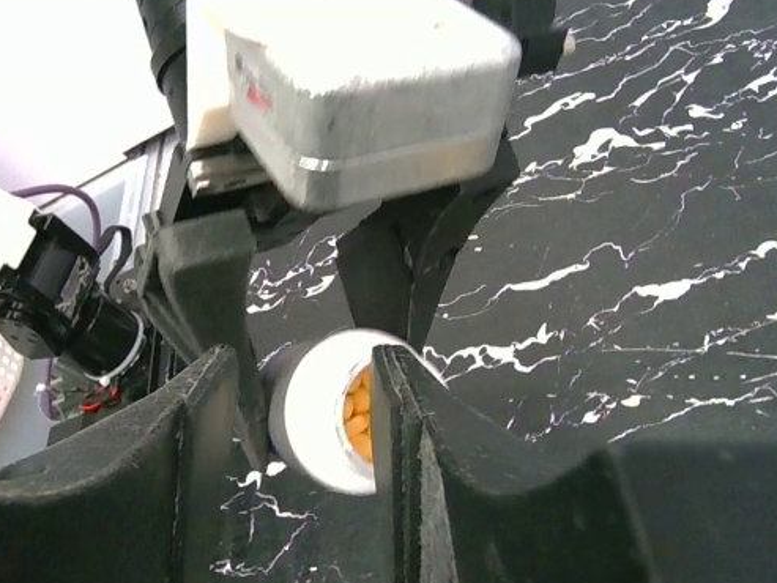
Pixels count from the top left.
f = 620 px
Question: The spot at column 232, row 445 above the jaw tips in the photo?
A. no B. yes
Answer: A

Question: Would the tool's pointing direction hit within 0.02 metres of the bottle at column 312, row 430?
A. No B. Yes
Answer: A

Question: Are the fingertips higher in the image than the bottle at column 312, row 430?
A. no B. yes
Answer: B

